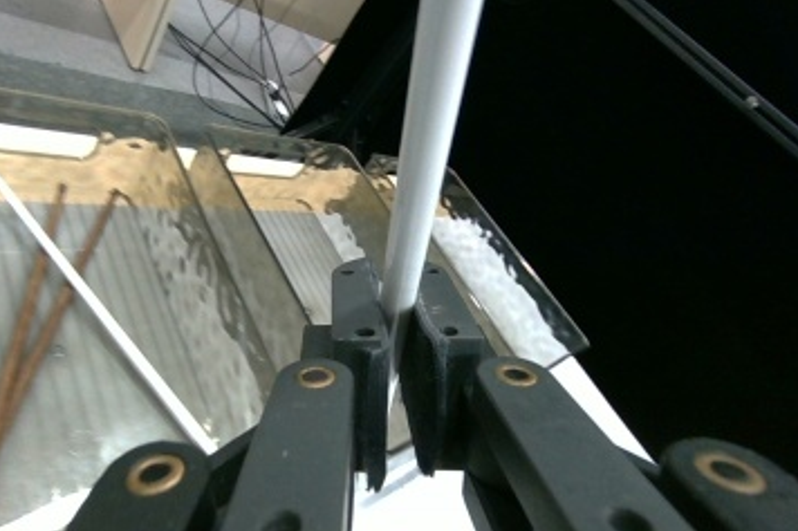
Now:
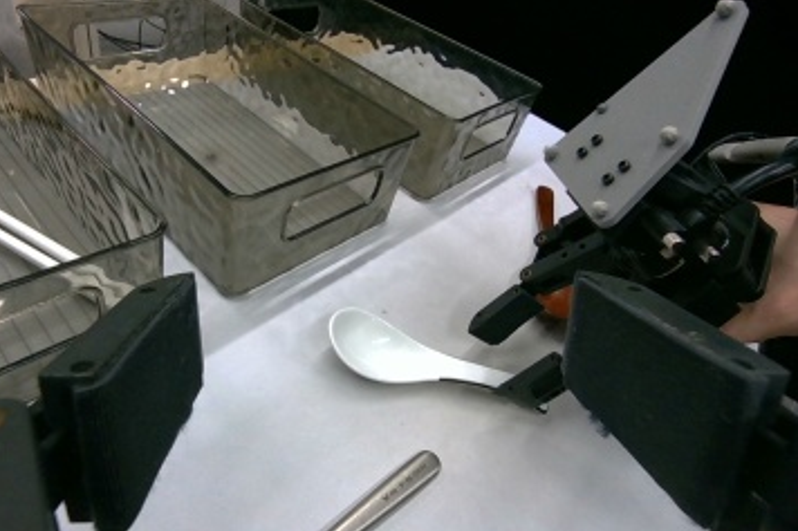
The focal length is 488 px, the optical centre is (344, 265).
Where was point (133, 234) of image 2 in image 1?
hidden
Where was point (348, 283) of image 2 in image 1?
[400, 499]
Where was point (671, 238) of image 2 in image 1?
out of view
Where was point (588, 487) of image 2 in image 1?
out of view
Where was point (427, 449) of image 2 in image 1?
out of view
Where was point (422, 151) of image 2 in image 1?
hidden
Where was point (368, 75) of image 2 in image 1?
[466, 294]
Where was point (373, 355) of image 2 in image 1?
out of view
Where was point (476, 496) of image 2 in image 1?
out of view
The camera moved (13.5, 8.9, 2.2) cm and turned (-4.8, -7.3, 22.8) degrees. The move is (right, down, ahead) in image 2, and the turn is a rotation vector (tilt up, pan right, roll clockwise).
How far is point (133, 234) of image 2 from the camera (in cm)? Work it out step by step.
In image 1: hidden, so can't triangulate
Estimated depth: about 24.3 cm
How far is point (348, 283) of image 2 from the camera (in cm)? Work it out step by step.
In image 1: (400, 499)
Lens distortion: small
Without the rotation = (400, 499) rotated by (4.8, 7.3, -22.8) degrees = (539, 407)
Parallax in x = 539 - 348 = 191 px
Pixels from centre = 539 - 344 = 195 px
Depth = (focal length * move right - pixels from centre * move ahead) / parallax = (488 * 13.5 - 195 * 2.2) / 191 = (6588 - 429) / 191 = 6159 / 191 = 32.2 cm
